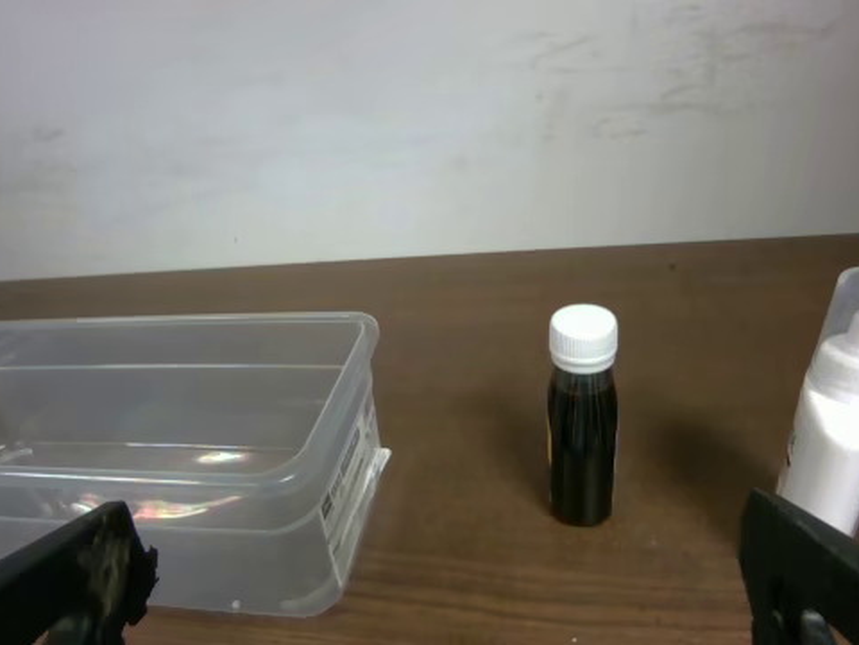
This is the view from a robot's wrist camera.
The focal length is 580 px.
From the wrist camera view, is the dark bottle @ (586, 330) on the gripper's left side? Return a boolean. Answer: False
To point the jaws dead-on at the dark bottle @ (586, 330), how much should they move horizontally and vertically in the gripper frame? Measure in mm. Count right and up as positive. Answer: 74, -39
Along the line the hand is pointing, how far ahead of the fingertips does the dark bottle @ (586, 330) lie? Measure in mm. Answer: 160
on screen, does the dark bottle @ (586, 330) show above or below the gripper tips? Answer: Above
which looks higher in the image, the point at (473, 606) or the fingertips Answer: The fingertips
